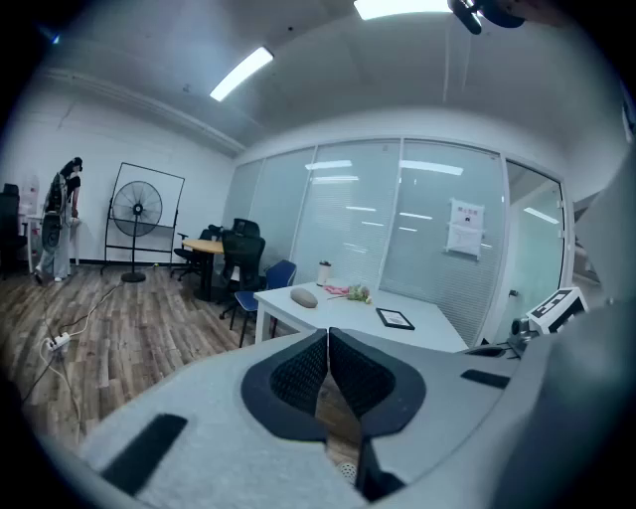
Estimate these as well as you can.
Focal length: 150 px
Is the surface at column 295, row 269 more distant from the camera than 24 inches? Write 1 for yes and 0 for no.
1
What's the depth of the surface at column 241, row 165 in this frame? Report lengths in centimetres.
270.2 centimetres, roughly.
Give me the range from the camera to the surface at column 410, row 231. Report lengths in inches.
Looks like 49.6 inches.
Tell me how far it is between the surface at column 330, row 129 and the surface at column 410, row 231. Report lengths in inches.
Looks like 68.1 inches.
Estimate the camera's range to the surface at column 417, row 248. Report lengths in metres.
Approximately 1.225 metres.
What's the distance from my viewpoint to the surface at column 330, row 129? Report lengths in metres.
About 1.715 metres from the camera.
